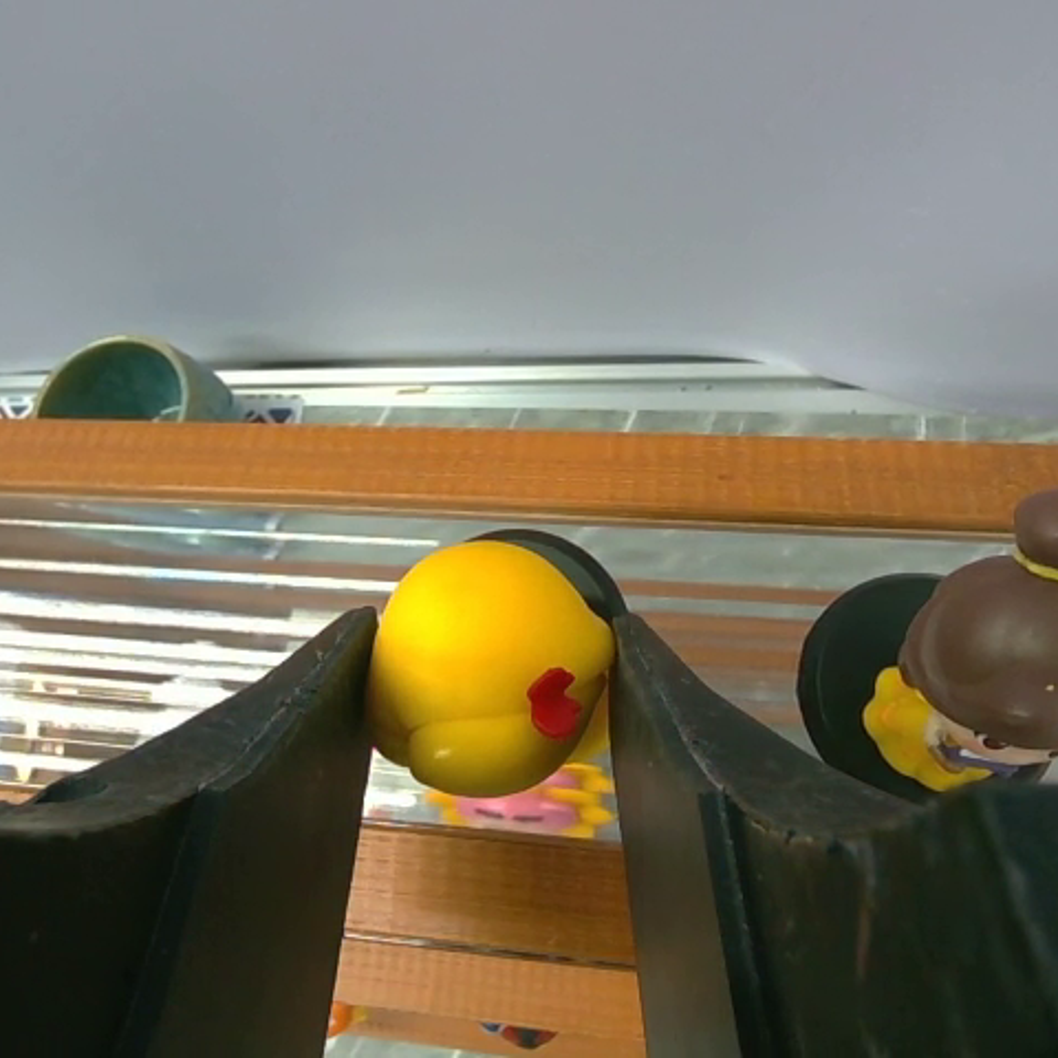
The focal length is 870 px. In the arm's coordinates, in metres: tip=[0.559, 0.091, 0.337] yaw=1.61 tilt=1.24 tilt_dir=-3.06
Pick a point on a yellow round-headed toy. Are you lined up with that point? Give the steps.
Yellow round-headed toy: at (481, 668)
Where the gripper would land if it went straight down: (491, 632)
Offset right in the picture ≈ 0.004 m
Offset up in the picture ≈ -0.010 m
Picture right, in the arm's axes = (cos(yaw), sin(yaw)) = (cos(1.61), sin(1.61)) = (-0.039, 0.999)
Picture up, in the arm's axes = (-sin(yaw), cos(yaw)) = (-0.999, -0.039)
Move = offset right · picture right + offset up · picture up = 0.004 · (-0.039, 0.999) + (-0.010) · (-0.999, -0.039) = (0.010, 0.004) m
New position = tip + move = (0.559, 0.091) + (0.010, 0.004) = (0.569, 0.095) m
Distance to move = √(0.010² + 0.004²) = 0.011 m
Lined up (within 0.02 m)? 0.011 < 0.02, so yes
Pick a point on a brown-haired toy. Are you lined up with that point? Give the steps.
Brown-haired toy: at (1023, 631)
Where the gripper would land if it went straight down: (491, 632)
Offset right in the picture ≈ 0.077 m
Offset up in the picture ≈ -0.008 m
Picture right, in the arm's axes = (cos(yaw), sin(yaw)) = (cos(1.61), sin(1.61)) = (-0.039, 0.999)
Picture up, in the arm's axes = (-sin(yaw), cos(yaw)) = (-0.999, -0.039)
Move = offset right · picture right + offset up · picture up = 0.077 · (-0.039, 0.999) + (-0.008) · (-0.999, -0.039) = (0.005, 0.077) m
New position = tip + move = (0.559, 0.091) + (0.005, 0.077) = (0.564, 0.168) m
Distance to move = √(0.005² + 0.077²) = 0.077 m
Lined up (within 0.02 m)? 0.077 ≥ 0.02, so no
